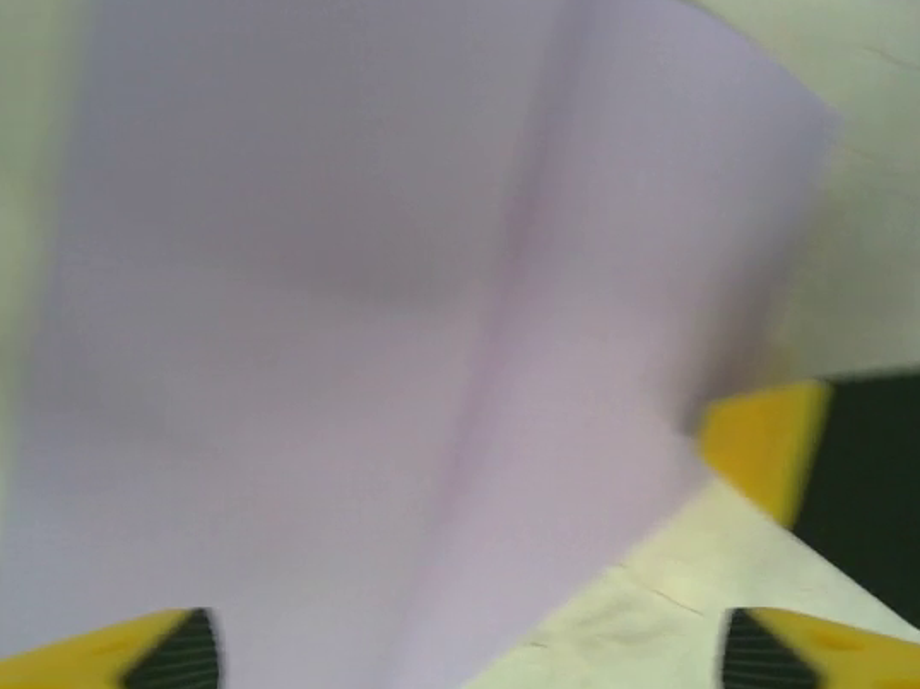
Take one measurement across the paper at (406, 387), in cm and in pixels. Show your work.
Actual size ≈ 15.8 cm
Opposite edges: (41, 323), (682, 436)
Apparent size = √((682 − 41)² + (436 − 323)²) = 651 px
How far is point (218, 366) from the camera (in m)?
0.134
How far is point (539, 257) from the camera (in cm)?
15.9
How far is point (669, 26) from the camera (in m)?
0.160
